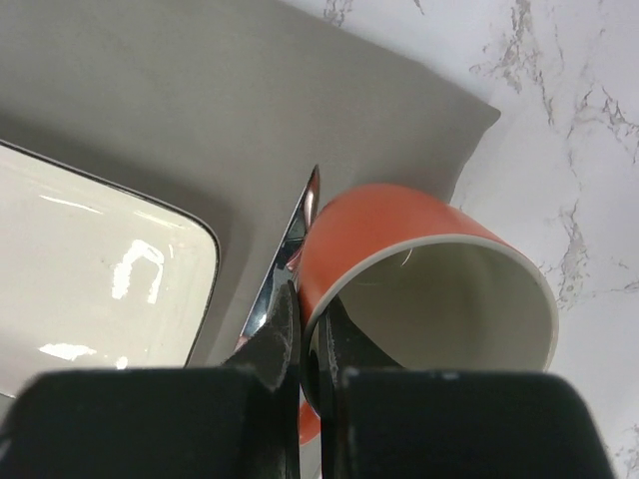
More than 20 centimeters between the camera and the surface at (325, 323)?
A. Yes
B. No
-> B
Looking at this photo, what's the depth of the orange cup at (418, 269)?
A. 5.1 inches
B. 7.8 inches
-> B
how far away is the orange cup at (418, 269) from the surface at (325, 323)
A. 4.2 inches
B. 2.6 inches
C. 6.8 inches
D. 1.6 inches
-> A
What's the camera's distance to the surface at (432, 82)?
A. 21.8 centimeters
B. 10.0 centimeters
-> A
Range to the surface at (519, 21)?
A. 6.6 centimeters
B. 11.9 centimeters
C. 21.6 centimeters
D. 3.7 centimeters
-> C
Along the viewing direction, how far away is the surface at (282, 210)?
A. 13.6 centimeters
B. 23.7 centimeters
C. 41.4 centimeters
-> B
